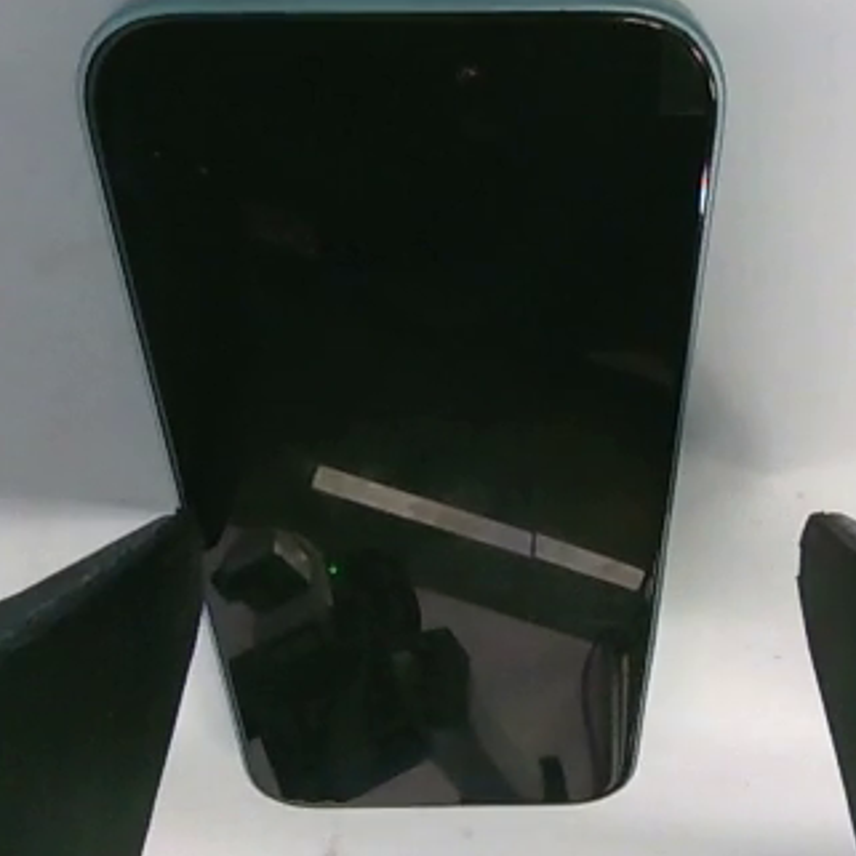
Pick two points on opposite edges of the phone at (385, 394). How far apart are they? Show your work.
True size ~ 6.9 cm
Opposite edges: (159, 399), (684, 389)
Size in the image = sqrt((684 - 159)**2 + (399 - 389)**2) = 525 px
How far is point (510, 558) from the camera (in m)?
0.159
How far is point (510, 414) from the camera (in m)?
0.141
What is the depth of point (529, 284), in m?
0.129
